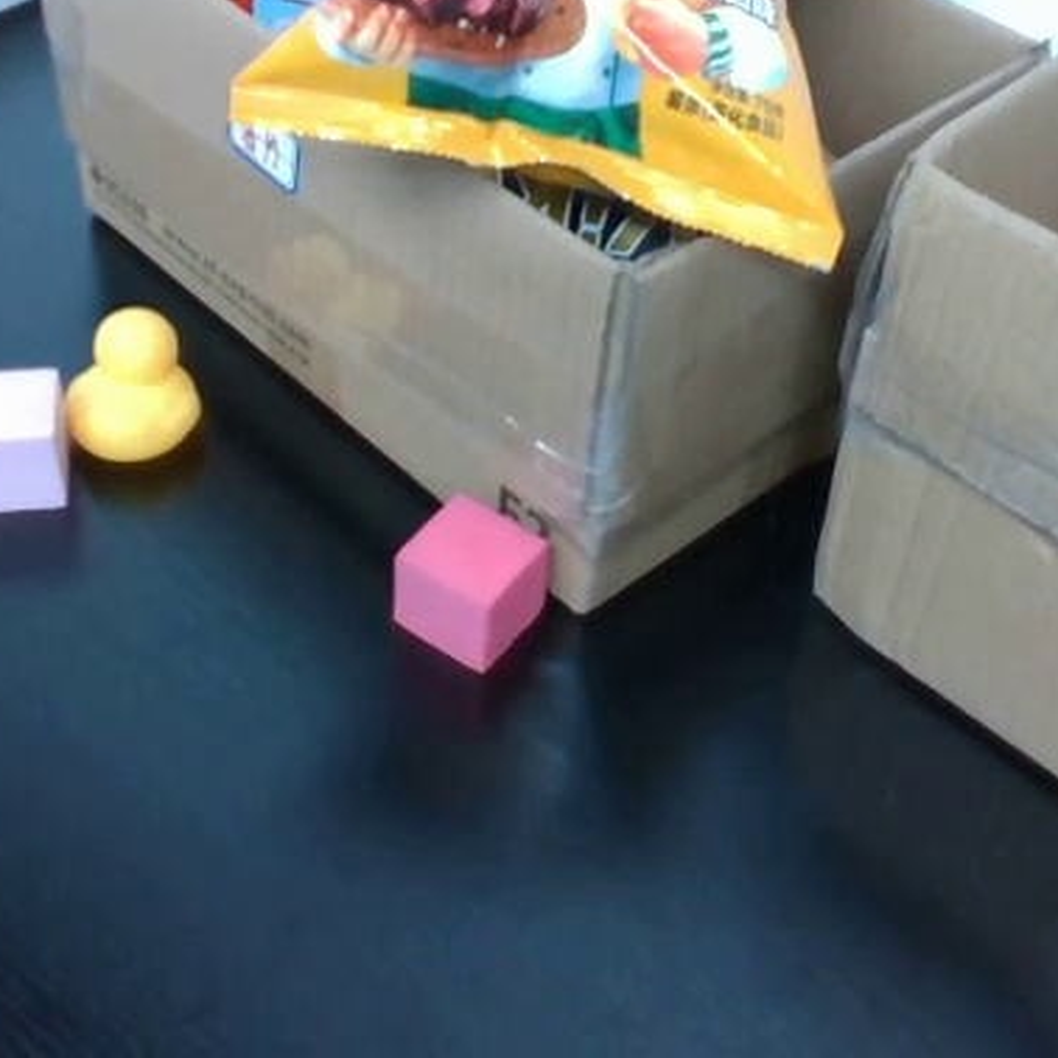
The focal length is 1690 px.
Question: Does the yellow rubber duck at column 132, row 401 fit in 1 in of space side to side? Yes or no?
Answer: No.

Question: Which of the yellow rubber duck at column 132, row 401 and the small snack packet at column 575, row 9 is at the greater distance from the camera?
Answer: The yellow rubber duck, by depth.

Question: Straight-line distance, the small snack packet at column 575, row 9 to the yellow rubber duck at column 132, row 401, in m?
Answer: I'd say 0.240 m.

